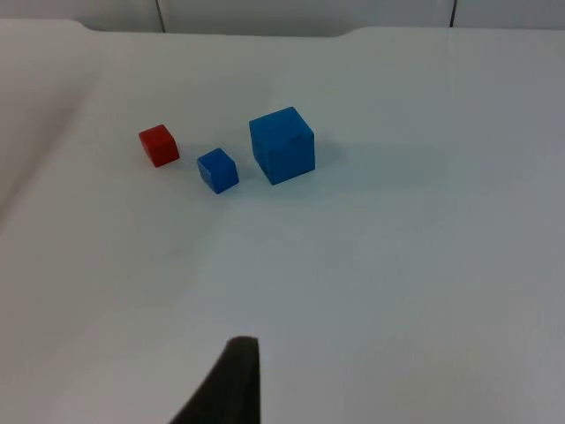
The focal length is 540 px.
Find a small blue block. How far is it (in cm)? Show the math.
Pixel: (218, 170)
Edges: (208, 152), (228, 188)
Size in pixels = sqrt((228 - 208)^2 + (188 - 152)^2) = 41 px
Physical size: about 4.0 cm
Distance from the camera = focal length * physical size / size in pixels = 540 * 4.0 / 41 = 52.7 cm
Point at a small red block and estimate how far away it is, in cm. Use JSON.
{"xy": [160, 146], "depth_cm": 55.9}
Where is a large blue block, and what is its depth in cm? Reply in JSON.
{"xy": [281, 146], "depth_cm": 51.3}
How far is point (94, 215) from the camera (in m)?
0.536
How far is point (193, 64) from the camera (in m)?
0.699
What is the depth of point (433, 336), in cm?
42.4
